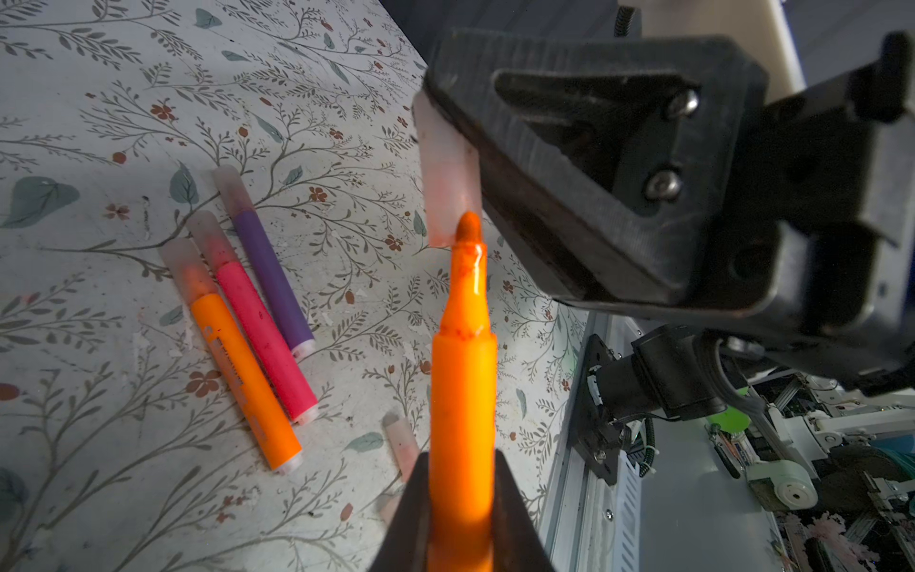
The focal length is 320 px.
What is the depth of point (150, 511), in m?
0.134
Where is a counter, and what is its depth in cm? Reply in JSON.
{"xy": [98, 124], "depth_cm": 19.0}
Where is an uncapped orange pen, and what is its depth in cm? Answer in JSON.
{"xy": [462, 376], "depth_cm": 6.7}
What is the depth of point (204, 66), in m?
0.260
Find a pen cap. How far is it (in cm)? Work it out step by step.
Pixel: (447, 183)
Endpoints: (421, 170), (479, 163)
Size in pixels = sqrt((479 - 421)**2 + (170 - 163)**2) = 58 px
Actual size ~ 1.5 cm
Distance from the camera = focal length * actual size / size in pixels = 320 * 1.5 / 58 = 8.3 cm
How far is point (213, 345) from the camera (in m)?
0.167
